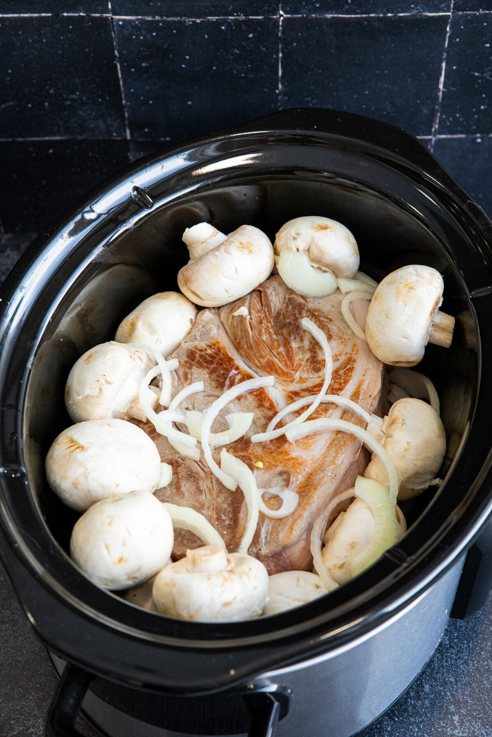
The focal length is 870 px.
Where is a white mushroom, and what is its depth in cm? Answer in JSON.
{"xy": [102, 462], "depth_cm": 41.6}
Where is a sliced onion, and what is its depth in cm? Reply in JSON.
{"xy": [319, 397], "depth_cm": 45.0}
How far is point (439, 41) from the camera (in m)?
0.537
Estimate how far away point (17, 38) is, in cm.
55.0
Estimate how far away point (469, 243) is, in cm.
43.4
